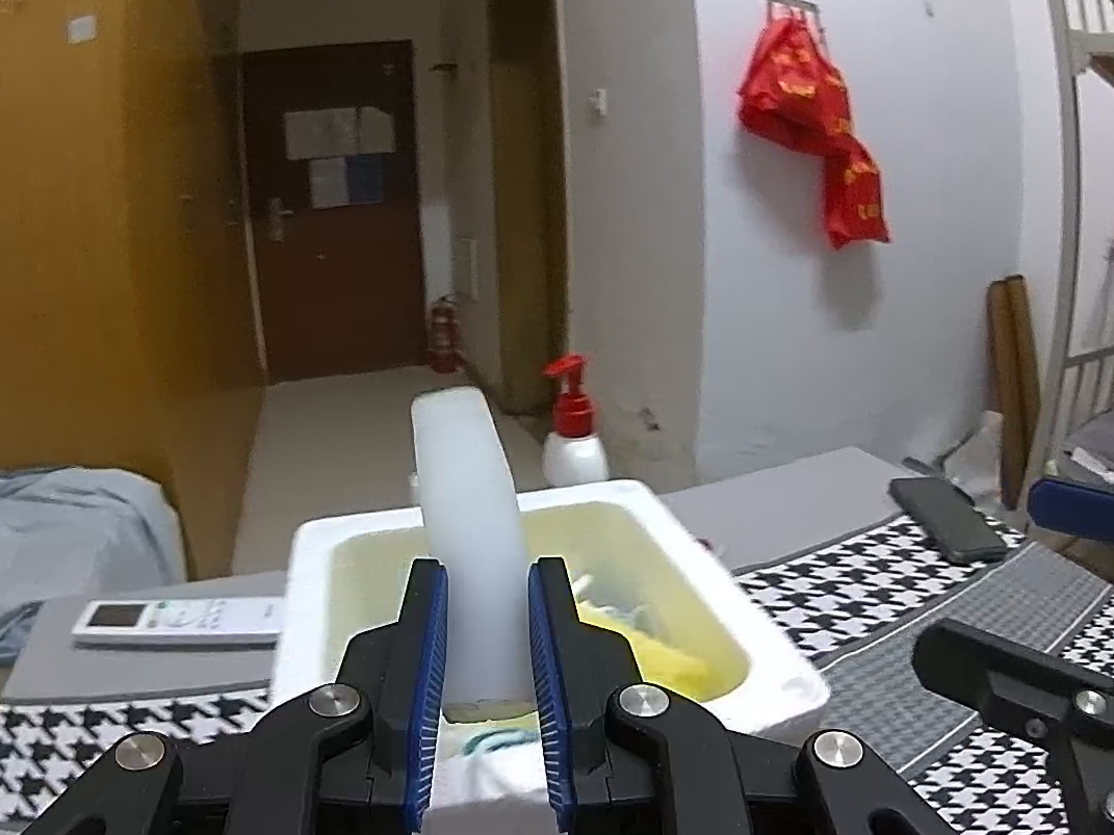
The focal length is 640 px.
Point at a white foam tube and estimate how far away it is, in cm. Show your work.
Location: (471, 516)
Edge pixels: (438, 558), (525, 548)
Span in pixels = √((525 - 438)² + (558 - 548)²) = 88 px
Physical span ≈ 1.7 cm
Distance = focal length × physical span / span in pixels = 640 × 1.7 / 88 = 12.4 cm
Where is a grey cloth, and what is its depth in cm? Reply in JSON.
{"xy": [21, 540], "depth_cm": 101.2}
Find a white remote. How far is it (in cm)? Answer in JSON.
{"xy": [125, 624], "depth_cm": 43.4}
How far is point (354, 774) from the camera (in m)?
0.065
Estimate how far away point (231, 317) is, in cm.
257.2
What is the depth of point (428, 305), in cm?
392.8
